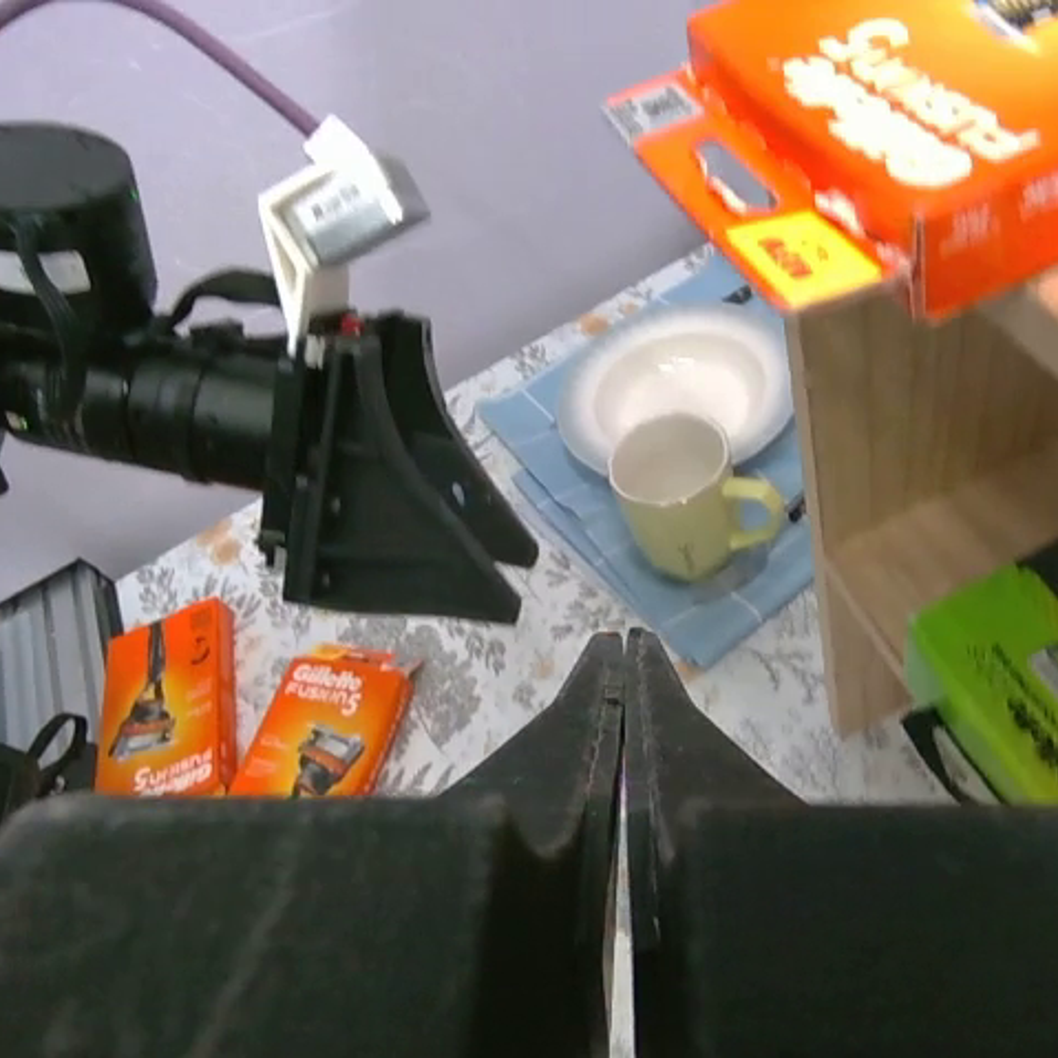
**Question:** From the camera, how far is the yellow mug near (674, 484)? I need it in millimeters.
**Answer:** Approximately 610 mm.

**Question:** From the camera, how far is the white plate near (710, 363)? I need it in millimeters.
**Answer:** Approximately 764 mm.

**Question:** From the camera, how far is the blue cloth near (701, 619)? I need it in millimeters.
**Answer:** Approximately 627 mm.

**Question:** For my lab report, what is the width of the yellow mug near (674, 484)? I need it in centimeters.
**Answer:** 8.2 cm or so.

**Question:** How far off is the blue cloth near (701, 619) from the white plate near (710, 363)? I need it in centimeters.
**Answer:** My estimate is 25.4 cm.

